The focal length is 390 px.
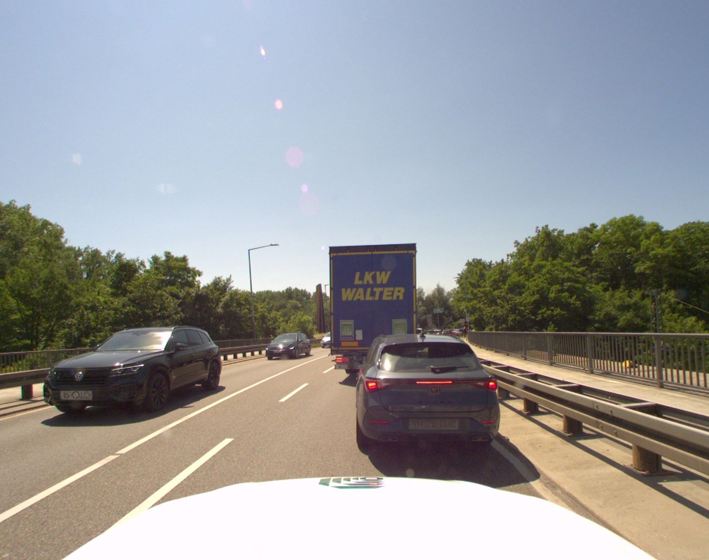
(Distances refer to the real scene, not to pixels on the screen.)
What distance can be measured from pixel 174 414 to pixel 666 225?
71473 millimetres

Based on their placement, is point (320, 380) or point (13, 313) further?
point (13, 313)

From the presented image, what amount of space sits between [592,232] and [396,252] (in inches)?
2634

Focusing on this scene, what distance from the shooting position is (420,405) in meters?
4.14

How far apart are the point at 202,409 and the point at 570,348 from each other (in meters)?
9.34

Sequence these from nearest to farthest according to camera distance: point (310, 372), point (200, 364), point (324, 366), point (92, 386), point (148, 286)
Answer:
point (92, 386) → point (200, 364) → point (310, 372) → point (324, 366) → point (148, 286)

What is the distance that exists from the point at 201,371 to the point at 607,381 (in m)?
9.26

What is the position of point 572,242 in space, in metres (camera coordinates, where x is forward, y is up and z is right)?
(64.56, 5.54, 34.54)

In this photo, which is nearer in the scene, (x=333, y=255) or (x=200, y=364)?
(x=200, y=364)

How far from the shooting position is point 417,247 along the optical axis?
11551 mm

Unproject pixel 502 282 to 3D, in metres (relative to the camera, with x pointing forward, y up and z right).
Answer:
(52.18, -0.49, 19.22)

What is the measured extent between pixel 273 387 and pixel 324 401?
2.68 meters

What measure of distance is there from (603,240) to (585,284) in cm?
1798

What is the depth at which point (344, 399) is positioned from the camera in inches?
330

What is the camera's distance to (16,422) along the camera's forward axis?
6.67 meters

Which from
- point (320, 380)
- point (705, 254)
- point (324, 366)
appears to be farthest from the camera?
point (705, 254)

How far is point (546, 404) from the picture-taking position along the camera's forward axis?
4.88 metres

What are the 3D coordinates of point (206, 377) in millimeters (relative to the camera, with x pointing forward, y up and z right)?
(10073, -2543, -3900)

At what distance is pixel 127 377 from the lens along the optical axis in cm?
722

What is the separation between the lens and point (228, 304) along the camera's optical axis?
3214 cm

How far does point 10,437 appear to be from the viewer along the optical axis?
5.67 metres

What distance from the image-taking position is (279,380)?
1223 cm

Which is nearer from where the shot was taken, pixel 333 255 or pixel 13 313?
pixel 333 255
